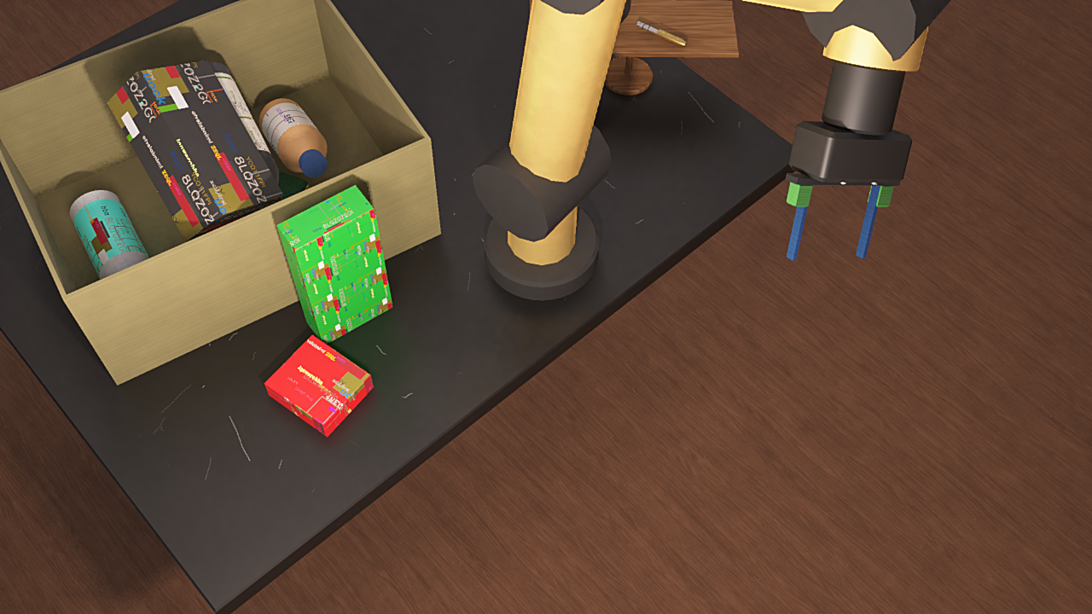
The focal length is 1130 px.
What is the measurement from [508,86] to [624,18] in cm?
18.3

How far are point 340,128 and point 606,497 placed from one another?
78.2 centimetres

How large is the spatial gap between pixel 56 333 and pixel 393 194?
41.1 cm

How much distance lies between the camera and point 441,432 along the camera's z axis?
47.34 inches

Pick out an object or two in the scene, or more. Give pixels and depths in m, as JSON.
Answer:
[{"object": "plug", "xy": [663, 34], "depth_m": 1.390}]

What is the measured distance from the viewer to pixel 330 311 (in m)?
1.217

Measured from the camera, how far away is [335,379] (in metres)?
1.204

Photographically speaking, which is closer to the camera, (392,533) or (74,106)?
(74,106)

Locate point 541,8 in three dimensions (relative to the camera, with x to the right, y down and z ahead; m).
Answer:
(-0.004, -0.252, 0.955)

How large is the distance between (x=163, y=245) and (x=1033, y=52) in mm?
1926

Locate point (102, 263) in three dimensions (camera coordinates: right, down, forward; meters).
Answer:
(-0.491, -0.048, 1.249)

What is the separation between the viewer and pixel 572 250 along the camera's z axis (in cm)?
129.1

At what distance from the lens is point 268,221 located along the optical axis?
3.806ft

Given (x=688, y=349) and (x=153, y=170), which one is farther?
(x=688, y=349)

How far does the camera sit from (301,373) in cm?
120.7

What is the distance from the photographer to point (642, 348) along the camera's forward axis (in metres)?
2.019

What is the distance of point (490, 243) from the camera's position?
4.248ft

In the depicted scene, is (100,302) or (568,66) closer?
(568,66)
